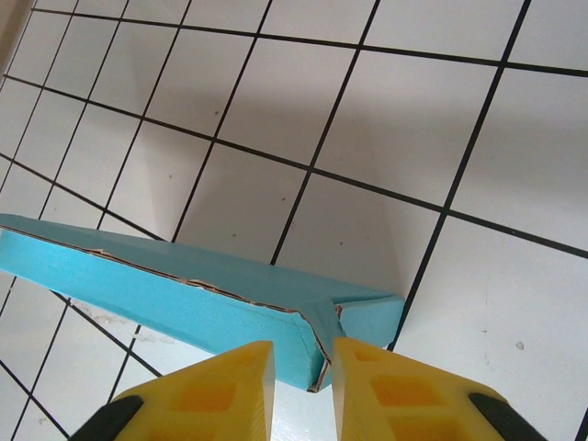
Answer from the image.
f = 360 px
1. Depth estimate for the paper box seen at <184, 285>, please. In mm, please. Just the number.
117
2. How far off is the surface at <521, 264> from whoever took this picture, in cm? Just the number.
20
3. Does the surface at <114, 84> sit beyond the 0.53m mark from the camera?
No.
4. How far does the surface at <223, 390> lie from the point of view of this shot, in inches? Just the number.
3
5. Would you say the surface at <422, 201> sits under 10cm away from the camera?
No.
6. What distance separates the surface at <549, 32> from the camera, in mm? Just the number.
219
